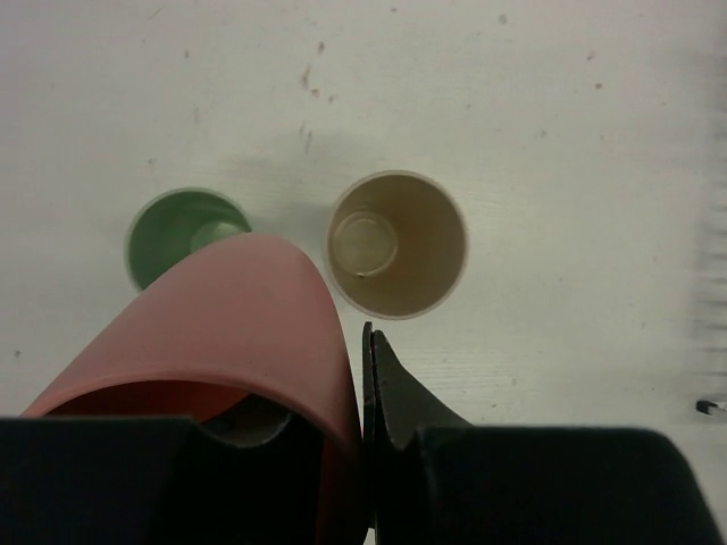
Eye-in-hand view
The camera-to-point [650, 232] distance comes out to 43 cm.
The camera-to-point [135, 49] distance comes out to 35 cm.
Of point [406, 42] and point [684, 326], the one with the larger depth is point [684, 326].
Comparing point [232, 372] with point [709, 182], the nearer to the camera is point [232, 372].
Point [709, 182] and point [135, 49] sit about 53 cm from each other.
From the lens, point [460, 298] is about 40 cm away.
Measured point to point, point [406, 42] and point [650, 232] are 29 cm apart.
